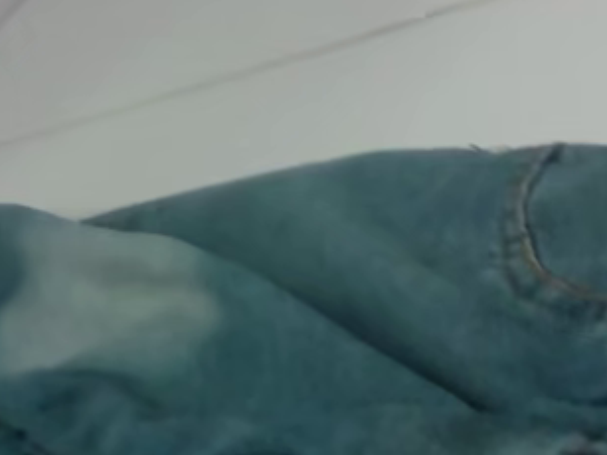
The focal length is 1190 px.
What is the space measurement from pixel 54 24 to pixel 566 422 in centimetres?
77.2

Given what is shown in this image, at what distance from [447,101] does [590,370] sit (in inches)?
8.33

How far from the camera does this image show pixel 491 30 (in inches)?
21.12

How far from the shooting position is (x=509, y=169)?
400 mm

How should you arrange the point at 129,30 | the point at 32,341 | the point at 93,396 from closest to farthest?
the point at 93,396 → the point at 32,341 → the point at 129,30

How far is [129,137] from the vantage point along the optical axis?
69.2 cm

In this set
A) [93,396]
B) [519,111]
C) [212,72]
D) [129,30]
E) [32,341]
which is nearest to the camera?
[93,396]

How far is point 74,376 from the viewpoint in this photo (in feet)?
1.42

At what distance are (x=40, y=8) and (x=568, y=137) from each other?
72.4 centimetres

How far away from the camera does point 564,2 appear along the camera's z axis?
0.52 m

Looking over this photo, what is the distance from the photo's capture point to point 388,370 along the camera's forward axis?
1.167 ft

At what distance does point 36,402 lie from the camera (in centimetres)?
41.8

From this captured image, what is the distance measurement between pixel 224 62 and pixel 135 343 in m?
0.26

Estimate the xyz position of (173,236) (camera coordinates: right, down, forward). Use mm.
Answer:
(-56, 4, 511)

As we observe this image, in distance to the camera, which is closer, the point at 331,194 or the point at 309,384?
the point at 309,384

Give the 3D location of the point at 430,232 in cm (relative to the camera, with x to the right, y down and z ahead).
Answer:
(4.1, 0.2, 40.2)

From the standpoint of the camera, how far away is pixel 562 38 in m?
0.50

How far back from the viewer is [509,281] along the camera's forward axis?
363 mm

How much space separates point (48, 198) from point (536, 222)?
15.04 inches

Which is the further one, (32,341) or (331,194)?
(32,341)

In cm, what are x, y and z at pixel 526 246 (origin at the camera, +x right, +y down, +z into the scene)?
(6.7, 0.6, 37.1)

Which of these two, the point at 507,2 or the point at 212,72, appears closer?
the point at 507,2

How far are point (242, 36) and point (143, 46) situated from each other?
0.404 feet
